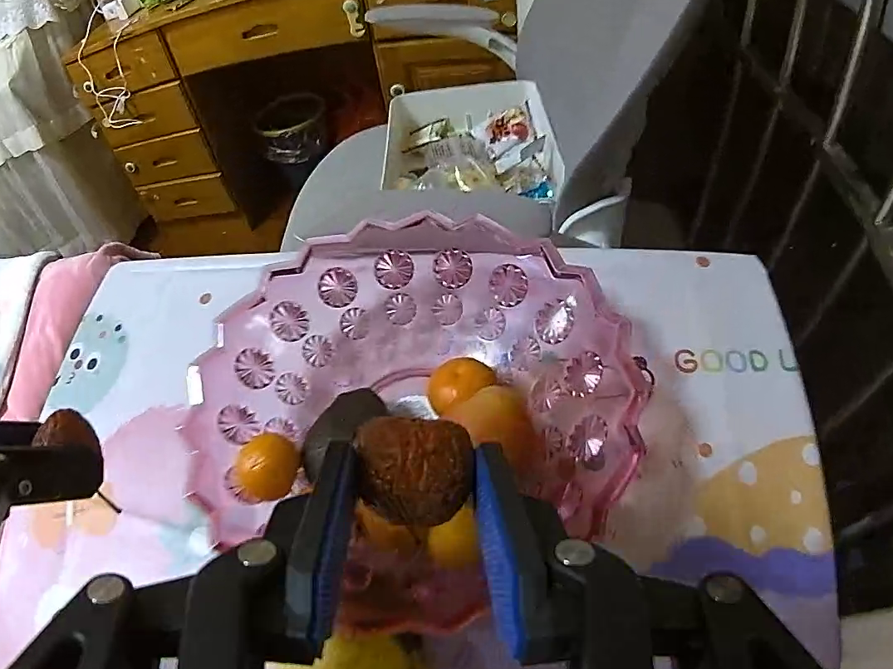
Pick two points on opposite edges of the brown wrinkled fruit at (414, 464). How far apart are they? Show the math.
True size ≈ 2.5 cm
Edge pixels: (414, 420), (414, 526)
Apparent size = 526 - 420 = 106 px
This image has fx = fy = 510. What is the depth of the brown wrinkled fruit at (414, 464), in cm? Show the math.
Depth = focal length * true size / apparent size = 510 * 2.5 / 106 = 12.0 cm
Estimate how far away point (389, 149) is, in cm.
70.9
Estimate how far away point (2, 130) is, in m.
1.020
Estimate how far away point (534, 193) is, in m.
0.640
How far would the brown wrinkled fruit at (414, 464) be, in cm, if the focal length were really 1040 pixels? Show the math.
Depth = focal length * true size / apparent size = 1040 * 2.5 / 106 = 24.5 cm
